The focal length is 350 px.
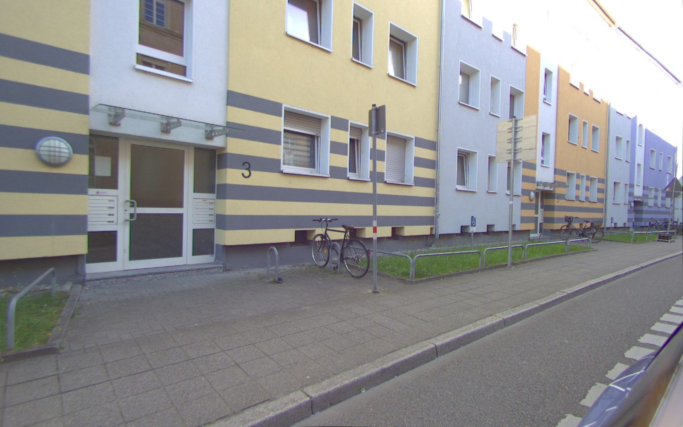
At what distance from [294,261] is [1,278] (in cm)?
465

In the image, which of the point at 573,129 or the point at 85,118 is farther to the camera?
the point at 573,129

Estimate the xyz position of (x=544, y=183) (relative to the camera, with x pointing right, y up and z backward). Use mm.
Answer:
(9075, 1104, -15426)

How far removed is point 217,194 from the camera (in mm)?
6818

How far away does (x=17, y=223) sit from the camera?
15.2 ft

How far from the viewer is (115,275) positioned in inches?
215

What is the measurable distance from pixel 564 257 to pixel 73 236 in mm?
11591

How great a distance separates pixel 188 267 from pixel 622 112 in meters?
26.7

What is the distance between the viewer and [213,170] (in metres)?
6.78

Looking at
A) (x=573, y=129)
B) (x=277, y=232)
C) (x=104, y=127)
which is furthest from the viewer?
(x=573, y=129)

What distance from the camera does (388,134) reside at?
989cm

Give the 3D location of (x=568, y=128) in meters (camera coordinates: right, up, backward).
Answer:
(11.28, 3.78, -17.16)

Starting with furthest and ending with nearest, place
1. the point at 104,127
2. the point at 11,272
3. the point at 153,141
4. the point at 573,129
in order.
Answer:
the point at 573,129 → the point at 153,141 → the point at 104,127 → the point at 11,272

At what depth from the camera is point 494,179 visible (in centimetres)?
1339

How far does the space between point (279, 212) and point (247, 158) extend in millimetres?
1254

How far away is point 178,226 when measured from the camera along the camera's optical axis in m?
6.38

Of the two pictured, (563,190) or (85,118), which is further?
(563,190)

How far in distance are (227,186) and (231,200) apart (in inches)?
10.3

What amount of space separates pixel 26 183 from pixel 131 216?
1416 mm

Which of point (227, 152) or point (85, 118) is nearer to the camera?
point (85, 118)

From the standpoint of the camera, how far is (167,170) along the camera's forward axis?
8041 millimetres

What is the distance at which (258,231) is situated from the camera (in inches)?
276

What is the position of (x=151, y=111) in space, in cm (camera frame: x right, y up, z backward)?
(-299, 152, -570)
